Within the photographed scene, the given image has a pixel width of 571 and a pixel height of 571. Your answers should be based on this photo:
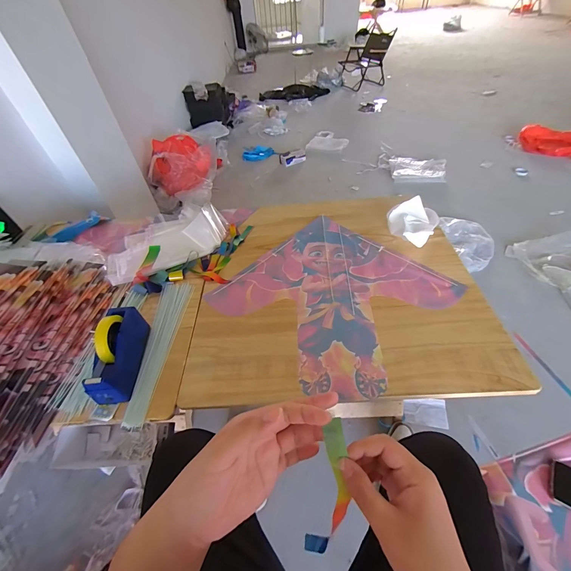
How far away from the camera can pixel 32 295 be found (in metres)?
0.703

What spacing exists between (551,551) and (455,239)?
135.2 centimetres

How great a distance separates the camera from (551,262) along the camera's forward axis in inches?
52.98

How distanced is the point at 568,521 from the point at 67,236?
1.505 metres

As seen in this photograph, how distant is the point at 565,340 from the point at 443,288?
875 mm

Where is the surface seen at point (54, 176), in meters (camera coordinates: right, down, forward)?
(-1.065, -0.503, 1.305)

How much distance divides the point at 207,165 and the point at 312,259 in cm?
146.9

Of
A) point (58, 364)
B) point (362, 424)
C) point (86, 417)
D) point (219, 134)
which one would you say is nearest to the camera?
point (86, 417)

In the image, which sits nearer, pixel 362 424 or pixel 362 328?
pixel 362 328

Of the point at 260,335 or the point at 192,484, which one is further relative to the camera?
the point at 260,335

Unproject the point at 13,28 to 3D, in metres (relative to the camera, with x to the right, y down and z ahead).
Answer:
(-0.871, -0.822, 0.907)

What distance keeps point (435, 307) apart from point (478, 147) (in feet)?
6.772

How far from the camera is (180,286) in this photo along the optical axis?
2.751ft

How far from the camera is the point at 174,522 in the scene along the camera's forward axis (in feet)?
0.728

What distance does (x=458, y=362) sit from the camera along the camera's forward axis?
24.57 inches

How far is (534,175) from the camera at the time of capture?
5.999 feet

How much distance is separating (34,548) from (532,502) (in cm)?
132.9

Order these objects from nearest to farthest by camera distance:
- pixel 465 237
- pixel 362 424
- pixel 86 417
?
pixel 86 417, pixel 362 424, pixel 465 237

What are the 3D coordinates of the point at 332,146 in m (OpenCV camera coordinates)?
(0.389, -1.148, 2.337)

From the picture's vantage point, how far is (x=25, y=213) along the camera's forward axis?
1.076 meters

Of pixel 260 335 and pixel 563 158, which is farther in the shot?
pixel 563 158

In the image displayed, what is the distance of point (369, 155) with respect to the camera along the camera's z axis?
2189 millimetres

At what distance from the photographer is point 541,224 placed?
159.0cm
